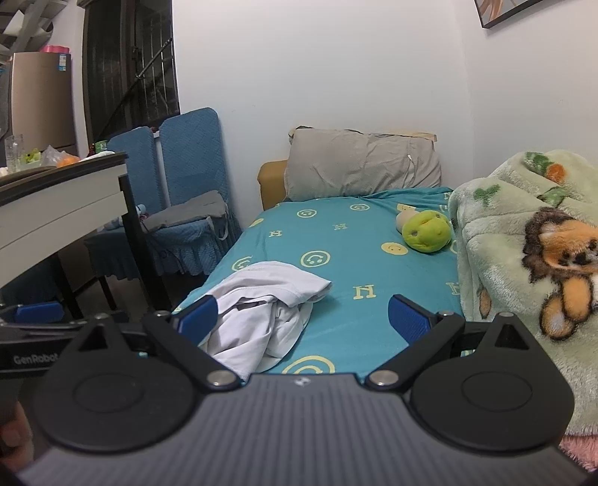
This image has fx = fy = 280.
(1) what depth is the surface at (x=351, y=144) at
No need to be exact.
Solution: ~1137 mm
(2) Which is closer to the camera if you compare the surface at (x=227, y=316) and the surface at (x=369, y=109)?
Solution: the surface at (x=227, y=316)
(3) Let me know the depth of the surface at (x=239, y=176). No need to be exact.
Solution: ~1413 mm
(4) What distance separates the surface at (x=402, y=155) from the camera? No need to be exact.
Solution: ~1088 mm
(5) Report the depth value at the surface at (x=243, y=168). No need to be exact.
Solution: ~1396 mm
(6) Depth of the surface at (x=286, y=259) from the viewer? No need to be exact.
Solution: ~700 mm
